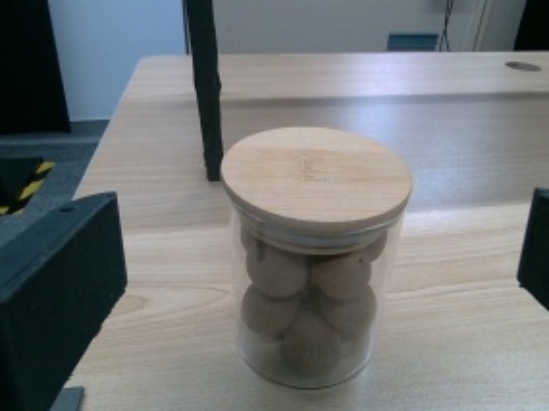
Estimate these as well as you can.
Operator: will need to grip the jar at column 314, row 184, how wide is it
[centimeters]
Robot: Just about 6.1 cm.
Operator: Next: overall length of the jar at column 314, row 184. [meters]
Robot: 0.111 m or so.
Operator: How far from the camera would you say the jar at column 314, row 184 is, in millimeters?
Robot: The jar at column 314, row 184 sits about 153 mm away.
